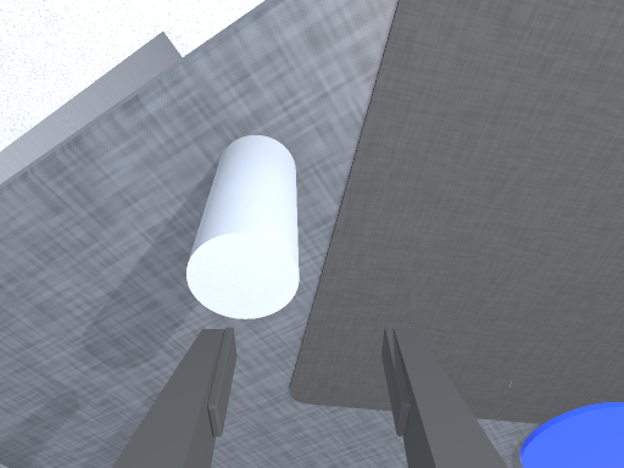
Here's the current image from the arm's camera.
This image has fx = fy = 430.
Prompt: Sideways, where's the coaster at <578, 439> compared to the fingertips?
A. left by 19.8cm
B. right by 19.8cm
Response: B.

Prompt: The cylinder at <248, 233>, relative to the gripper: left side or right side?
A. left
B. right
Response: A.

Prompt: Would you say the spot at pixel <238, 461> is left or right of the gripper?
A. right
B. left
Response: B.

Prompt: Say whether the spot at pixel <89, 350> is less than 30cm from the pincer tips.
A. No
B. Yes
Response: B.

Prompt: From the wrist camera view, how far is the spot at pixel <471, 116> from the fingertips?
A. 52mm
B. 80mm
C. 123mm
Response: C.

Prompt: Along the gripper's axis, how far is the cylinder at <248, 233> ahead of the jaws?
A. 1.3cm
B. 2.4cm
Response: B.

